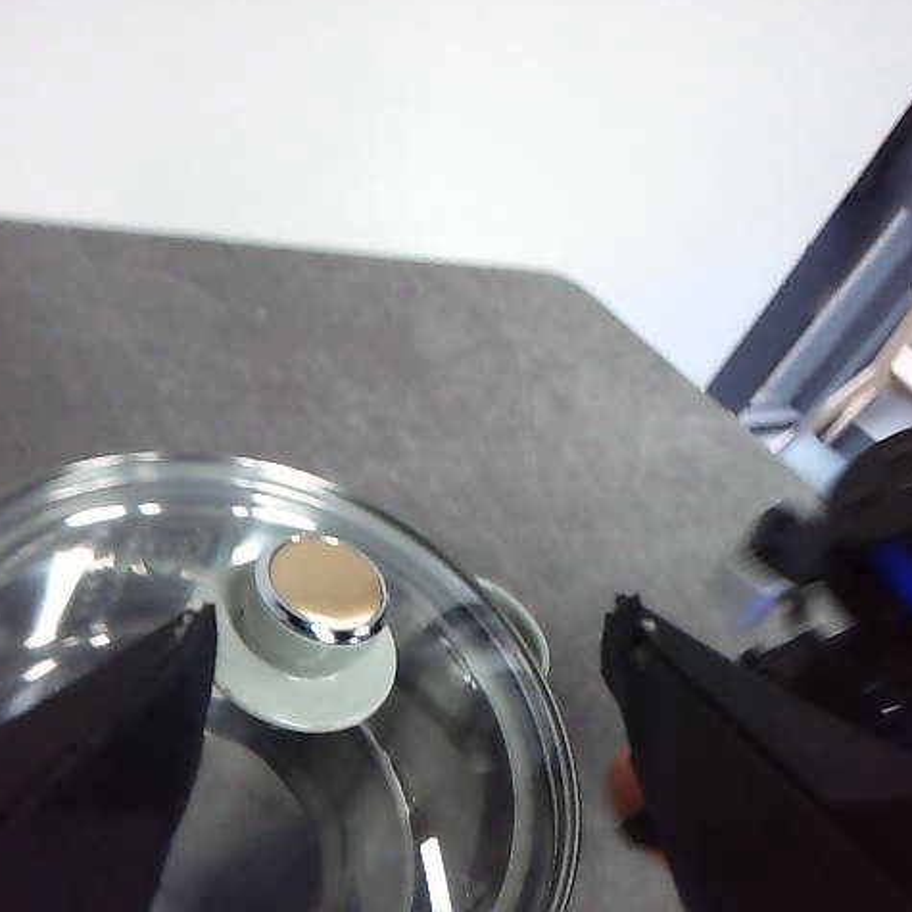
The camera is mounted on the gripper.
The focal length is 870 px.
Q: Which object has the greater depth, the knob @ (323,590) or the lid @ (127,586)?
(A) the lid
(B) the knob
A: A
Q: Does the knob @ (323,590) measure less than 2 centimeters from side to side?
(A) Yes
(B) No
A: B
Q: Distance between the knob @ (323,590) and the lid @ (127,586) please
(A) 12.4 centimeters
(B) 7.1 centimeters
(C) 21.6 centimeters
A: A
